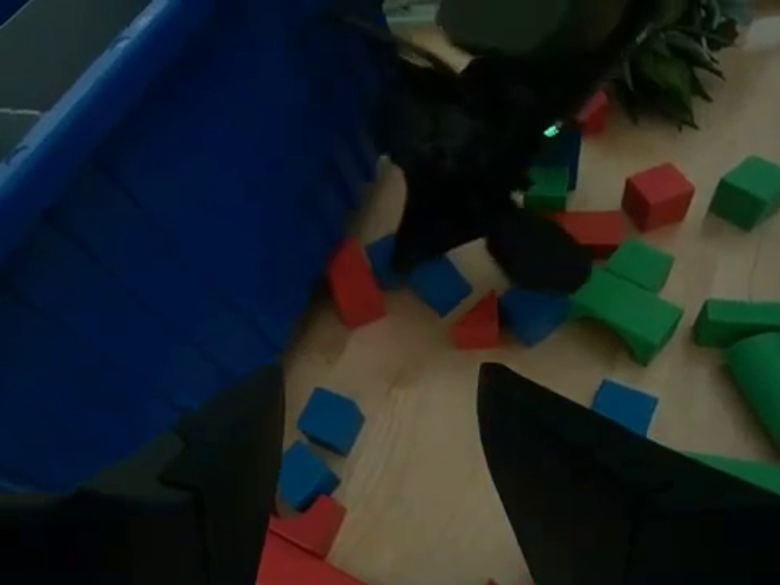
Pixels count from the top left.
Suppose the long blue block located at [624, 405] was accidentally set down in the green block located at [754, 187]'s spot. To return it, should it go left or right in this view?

Left

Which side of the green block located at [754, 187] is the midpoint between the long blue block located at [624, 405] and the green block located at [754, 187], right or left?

Left

